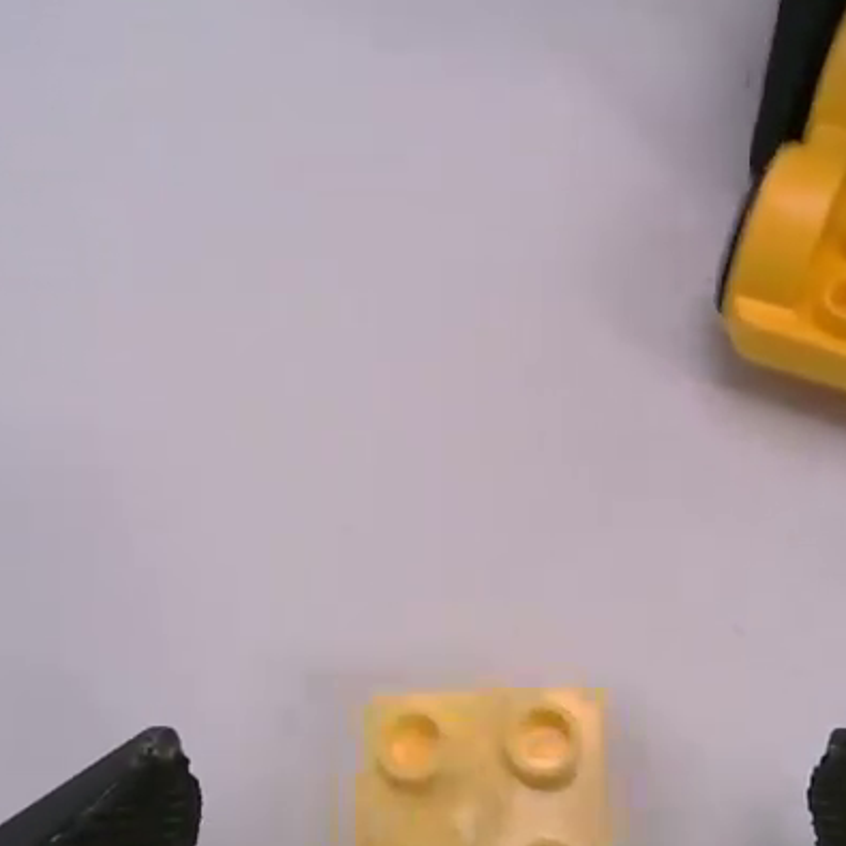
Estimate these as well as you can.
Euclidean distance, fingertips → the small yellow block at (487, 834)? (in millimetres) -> 7
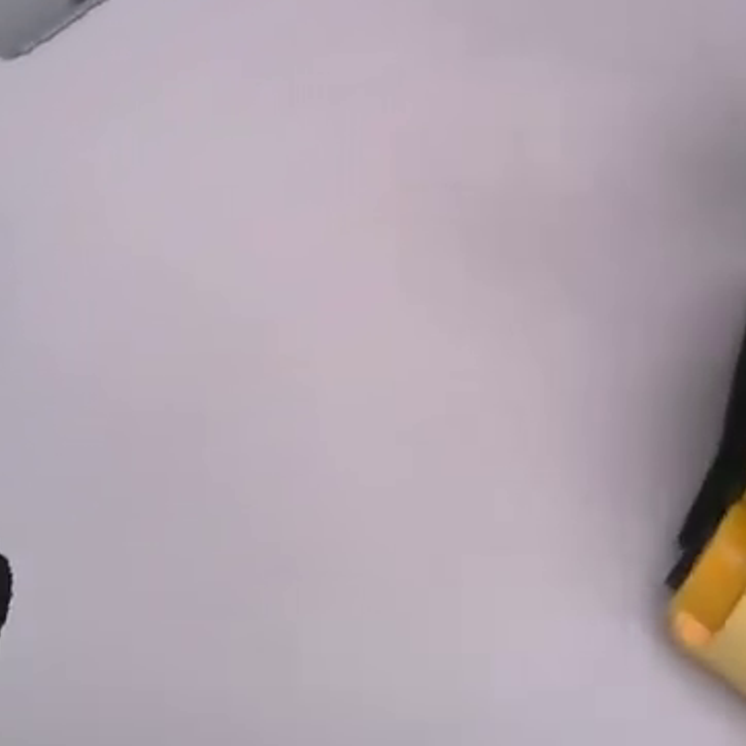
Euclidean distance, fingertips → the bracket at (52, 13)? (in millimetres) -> 385
